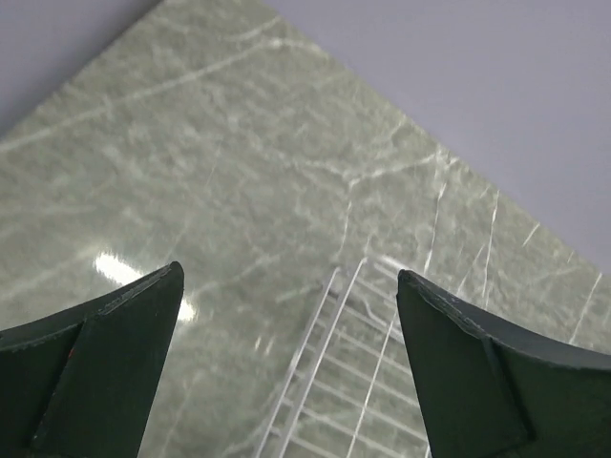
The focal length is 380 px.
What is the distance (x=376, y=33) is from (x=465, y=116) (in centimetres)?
16.5

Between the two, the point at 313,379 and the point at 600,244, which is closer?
the point at 313,379

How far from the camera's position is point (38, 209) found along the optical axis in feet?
1.13

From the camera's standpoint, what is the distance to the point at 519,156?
1.718 feet

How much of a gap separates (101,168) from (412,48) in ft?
1.29

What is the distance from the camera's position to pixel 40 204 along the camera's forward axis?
34.7cm

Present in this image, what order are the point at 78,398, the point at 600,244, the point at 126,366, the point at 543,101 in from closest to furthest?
the point at 78,398 < the point at 126,366 < the point at 543,101 < the point at 600,244

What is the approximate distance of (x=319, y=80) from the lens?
509mm

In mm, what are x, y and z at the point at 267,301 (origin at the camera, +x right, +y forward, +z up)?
(-39, 401, -76)

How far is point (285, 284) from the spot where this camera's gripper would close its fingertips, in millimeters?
268

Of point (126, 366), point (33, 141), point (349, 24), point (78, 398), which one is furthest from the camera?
point (349, 24)

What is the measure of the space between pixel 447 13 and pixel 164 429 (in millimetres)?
521

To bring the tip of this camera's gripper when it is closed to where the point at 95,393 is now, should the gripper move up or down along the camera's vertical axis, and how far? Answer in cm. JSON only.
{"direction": "down", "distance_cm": 2.2}

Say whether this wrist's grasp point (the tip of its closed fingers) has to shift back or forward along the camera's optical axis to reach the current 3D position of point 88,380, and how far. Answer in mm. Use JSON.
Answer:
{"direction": "back", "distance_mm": 63}

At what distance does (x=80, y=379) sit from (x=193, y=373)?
0.30 meters

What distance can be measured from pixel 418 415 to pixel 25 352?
45.0 cm

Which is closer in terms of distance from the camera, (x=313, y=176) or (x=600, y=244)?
(x=313, y=176)

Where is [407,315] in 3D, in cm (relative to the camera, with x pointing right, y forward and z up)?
(3.7, 13.5, -3.0)

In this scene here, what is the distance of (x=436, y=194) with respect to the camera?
53.2 centimetres

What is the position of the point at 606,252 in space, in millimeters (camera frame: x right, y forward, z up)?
(482, 589, -33)

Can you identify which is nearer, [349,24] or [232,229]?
[232,229]

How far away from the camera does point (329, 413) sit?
0.39m

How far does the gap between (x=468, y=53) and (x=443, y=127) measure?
11.6 cm

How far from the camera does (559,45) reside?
392 mm

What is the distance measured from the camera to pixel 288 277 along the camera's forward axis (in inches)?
16.44

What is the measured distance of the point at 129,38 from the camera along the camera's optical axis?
424 mm

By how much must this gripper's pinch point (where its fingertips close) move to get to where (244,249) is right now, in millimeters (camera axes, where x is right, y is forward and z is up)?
(-59, 258, -2)
